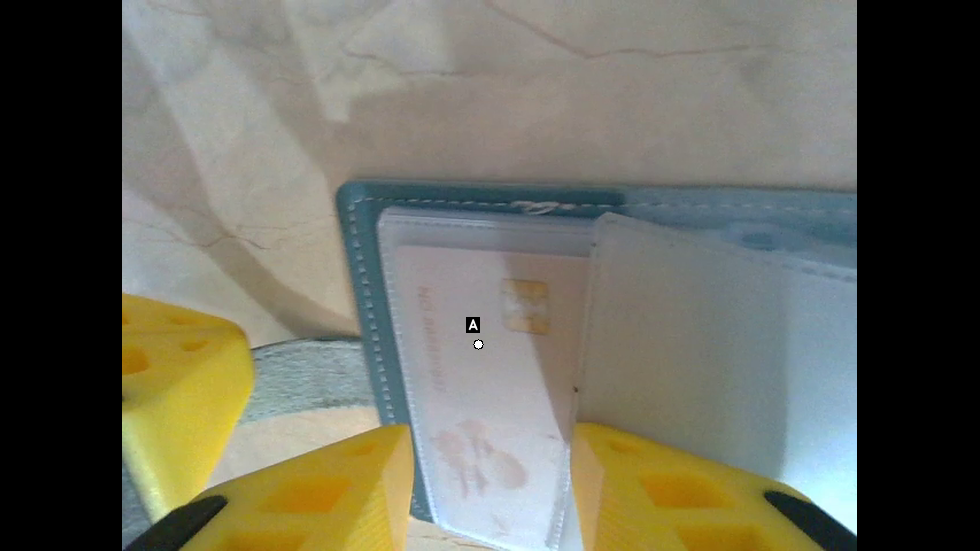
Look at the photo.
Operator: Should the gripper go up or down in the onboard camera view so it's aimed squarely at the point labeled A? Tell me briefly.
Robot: Nudge it up.
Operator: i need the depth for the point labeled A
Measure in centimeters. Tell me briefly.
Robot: Depth: 9.8cm.
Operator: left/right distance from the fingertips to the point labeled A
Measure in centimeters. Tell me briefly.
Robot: It's 0.3cm to the left.
